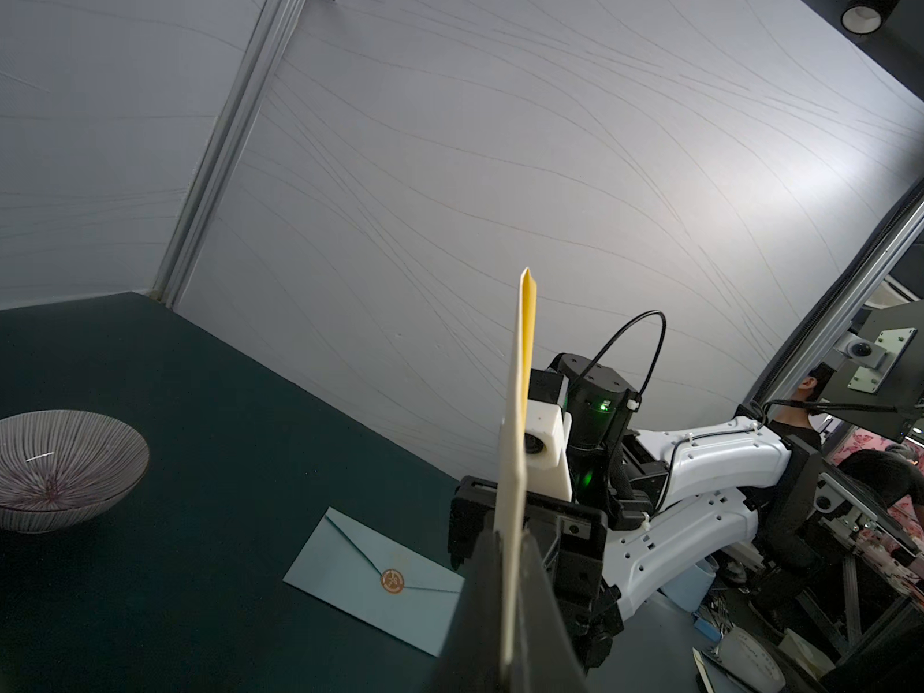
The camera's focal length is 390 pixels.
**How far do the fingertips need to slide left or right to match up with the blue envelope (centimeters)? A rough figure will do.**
left 18 centimeters

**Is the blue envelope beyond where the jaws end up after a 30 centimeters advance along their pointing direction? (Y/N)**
N

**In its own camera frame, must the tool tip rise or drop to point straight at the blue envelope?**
down

